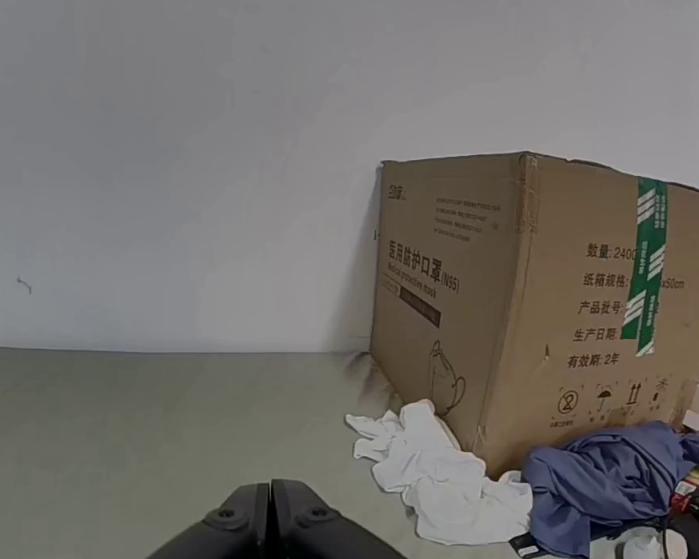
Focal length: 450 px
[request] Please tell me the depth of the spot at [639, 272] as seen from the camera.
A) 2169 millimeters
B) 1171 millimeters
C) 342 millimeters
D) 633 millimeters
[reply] D
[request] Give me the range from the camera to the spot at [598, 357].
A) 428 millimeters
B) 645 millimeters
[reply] B
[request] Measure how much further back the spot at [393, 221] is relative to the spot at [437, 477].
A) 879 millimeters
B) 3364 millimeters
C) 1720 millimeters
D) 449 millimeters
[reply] D
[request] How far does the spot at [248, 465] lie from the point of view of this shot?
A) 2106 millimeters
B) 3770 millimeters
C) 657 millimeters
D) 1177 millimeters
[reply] C
